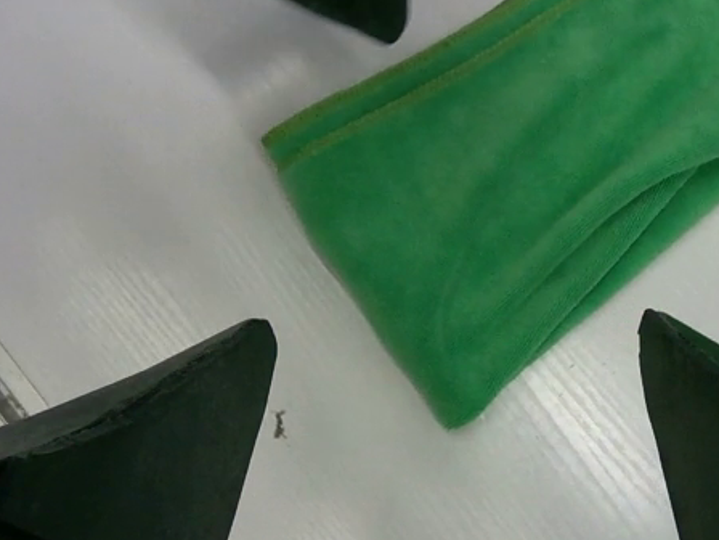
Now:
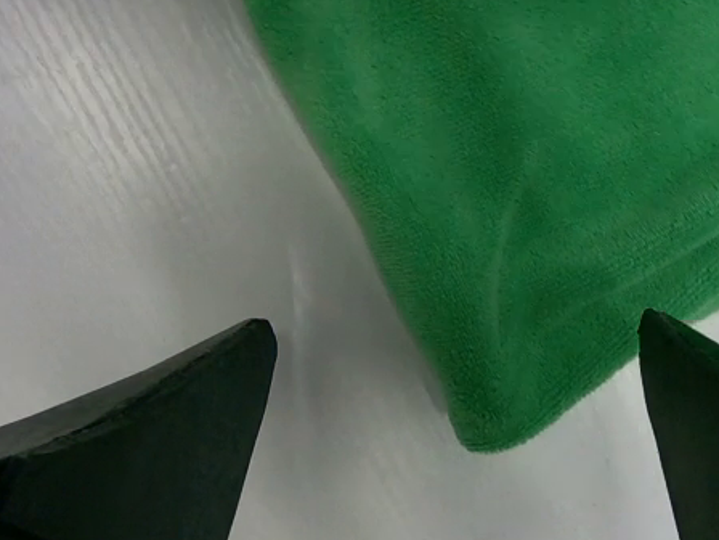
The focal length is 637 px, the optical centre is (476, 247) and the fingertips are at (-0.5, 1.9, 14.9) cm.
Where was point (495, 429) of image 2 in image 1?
[460, 411]
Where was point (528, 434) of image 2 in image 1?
[480, 410]
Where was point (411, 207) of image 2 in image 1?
[385, 289]
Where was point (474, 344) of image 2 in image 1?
[431, 360]
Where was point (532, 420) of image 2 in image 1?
[480, 401]
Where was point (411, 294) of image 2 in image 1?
[391, 339]
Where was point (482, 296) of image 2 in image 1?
[431, 332]
